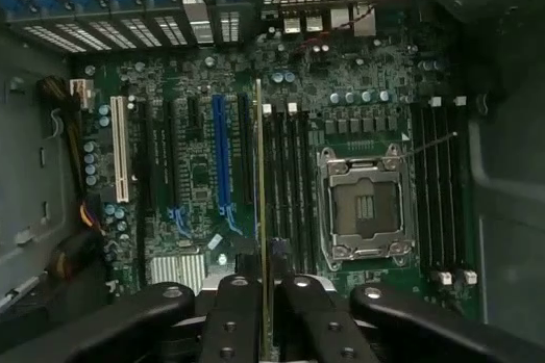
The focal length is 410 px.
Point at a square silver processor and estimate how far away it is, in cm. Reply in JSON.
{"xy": [365, 215], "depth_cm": 34.1}
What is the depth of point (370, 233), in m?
0.341
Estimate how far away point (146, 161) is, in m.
0.337
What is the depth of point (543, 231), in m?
0.270
